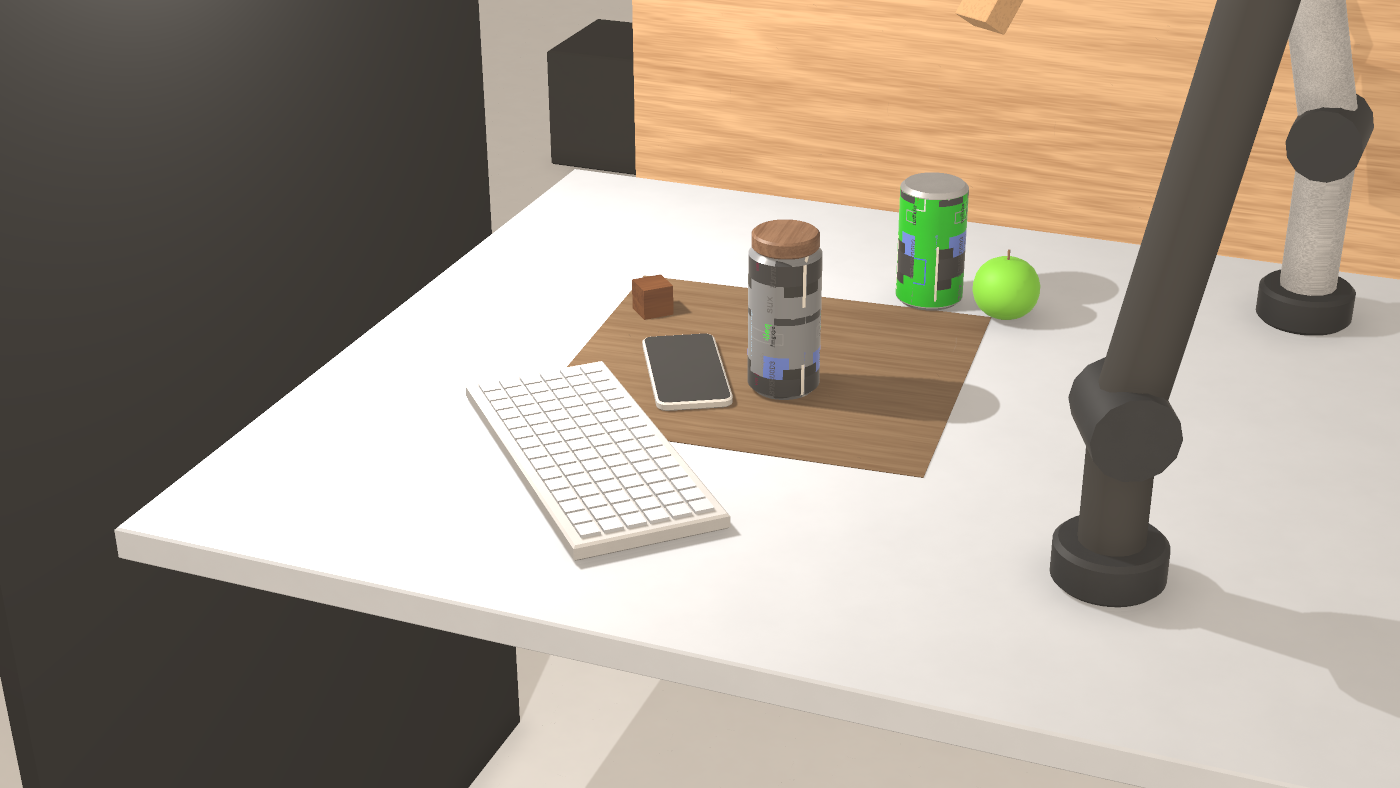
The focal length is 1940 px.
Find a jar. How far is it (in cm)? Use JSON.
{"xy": [784, 309], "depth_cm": 168.6}
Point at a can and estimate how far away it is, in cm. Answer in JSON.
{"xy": [931, 240], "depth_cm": 186.5}
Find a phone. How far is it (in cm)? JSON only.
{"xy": [686, 372], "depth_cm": 176.4}
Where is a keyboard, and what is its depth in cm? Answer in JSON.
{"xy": [595, 461], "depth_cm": 159.8}
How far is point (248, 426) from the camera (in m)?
1.694
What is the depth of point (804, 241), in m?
1.667
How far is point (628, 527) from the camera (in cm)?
150.7
